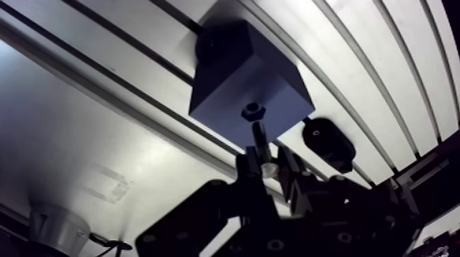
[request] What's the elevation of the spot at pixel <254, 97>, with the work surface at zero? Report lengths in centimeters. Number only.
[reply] 6
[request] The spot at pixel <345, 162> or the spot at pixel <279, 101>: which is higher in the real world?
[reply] spot at pixel <279, 101>
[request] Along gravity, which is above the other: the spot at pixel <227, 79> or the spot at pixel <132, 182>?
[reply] spot at pixel <227, 79>
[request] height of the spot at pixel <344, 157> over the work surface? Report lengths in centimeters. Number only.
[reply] 3
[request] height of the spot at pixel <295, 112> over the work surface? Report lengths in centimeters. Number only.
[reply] 7
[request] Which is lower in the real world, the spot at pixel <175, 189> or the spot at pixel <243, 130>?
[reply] spot at pixel <175, 189>
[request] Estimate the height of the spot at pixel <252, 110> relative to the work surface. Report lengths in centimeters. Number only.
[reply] 6
